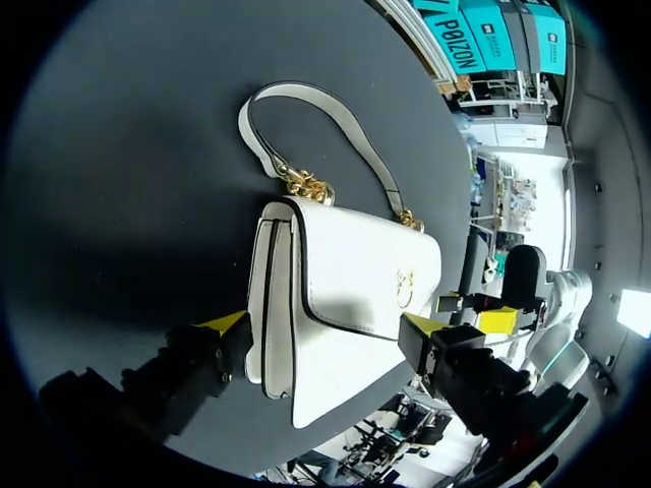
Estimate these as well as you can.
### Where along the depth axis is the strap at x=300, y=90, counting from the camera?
Roughly 13.2cm

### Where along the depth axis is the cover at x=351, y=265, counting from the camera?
Roughly 11.8cm

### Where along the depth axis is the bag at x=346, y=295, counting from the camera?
Roughly 11.4cm

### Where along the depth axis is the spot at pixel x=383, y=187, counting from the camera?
Roughly 22.0cm

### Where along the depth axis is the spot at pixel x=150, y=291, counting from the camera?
Roughly 8.7cm

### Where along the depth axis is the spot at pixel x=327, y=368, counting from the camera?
Roughly 10.8cm

